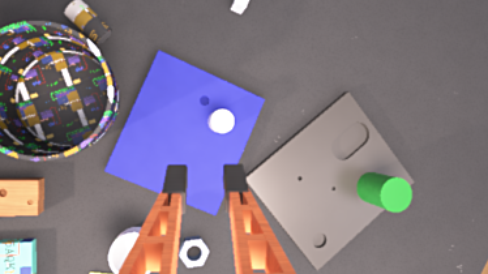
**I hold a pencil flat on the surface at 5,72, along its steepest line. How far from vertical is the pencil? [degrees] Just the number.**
3

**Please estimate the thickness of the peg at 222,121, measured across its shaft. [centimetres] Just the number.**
2.7

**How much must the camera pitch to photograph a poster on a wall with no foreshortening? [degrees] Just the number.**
76

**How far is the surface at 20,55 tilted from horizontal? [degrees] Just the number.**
86

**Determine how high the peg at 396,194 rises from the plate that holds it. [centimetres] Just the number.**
5.3

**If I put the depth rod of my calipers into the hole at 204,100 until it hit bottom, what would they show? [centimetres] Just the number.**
0.8

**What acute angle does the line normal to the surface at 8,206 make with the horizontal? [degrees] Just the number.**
90

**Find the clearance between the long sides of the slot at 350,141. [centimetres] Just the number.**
3.4

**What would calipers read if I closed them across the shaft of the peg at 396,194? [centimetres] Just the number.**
4.2

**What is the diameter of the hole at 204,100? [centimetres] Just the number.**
1.3

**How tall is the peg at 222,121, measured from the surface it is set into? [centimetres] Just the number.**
3.0

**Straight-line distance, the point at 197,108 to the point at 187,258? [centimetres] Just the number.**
18.7

